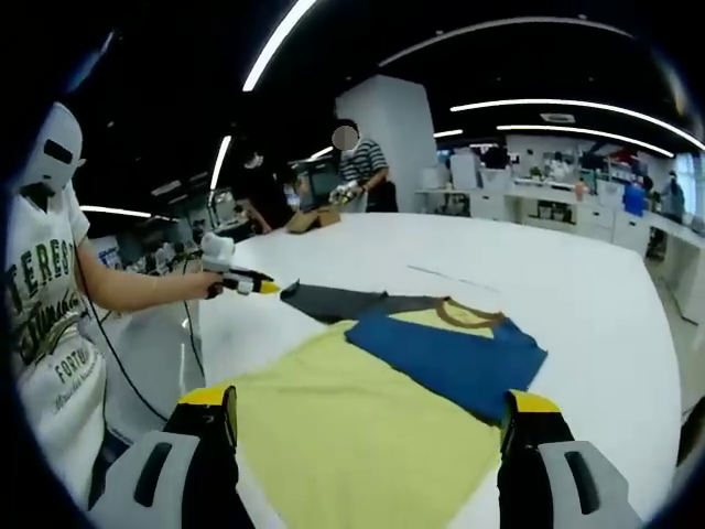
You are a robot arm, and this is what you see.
How far back from the lens is the spot at pixel (235,281)? (Unit: meters) No need to be exact. Answer in JSON. -> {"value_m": 0.44}
Order the spot at pixel (378,360) and the spot at pixel (553,240) by distance to the camera: which is closest? Answer in JSON. -> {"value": "spot at pixel (378,360)"}
Has the spot at pixel (532,216) got more than 2 m of space between it and the camera? Answer in JSON. -> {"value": true}
I want to know how far the spot at pixel (220,395) is from the camera. (Unit: meters) No need to be exact. Answer in JSON. -> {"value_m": 0.08}
Compared to the spot at pixel (544,366), how much farther from the lens is the spot at pixel (485,256)? (Unit: meters) No need to be exact. Answer in JSON. -> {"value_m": 0.36}
